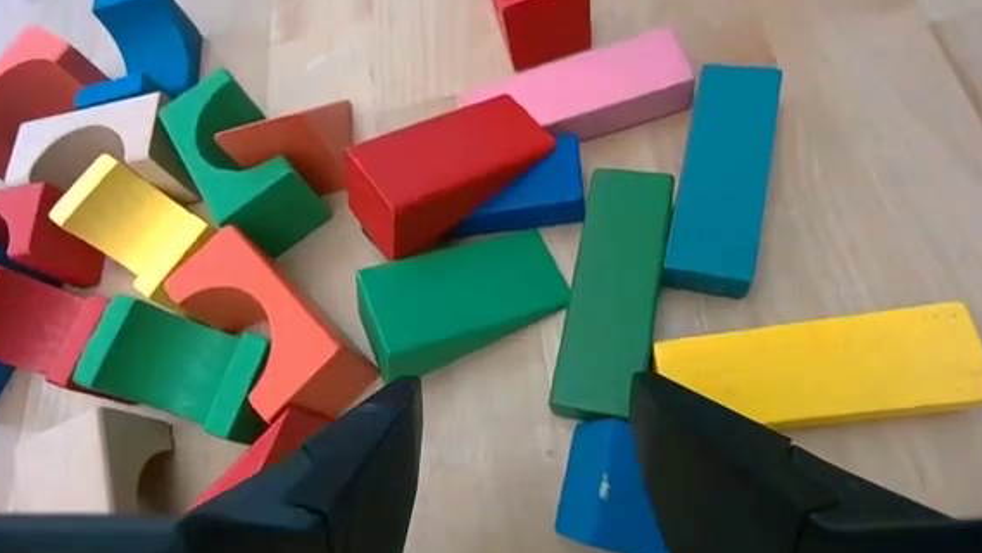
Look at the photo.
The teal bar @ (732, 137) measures 2 cm across.
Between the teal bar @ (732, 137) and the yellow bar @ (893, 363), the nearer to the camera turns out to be the yellow bar.
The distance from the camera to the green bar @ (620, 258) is 16 cm.
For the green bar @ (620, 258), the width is 2 cm.
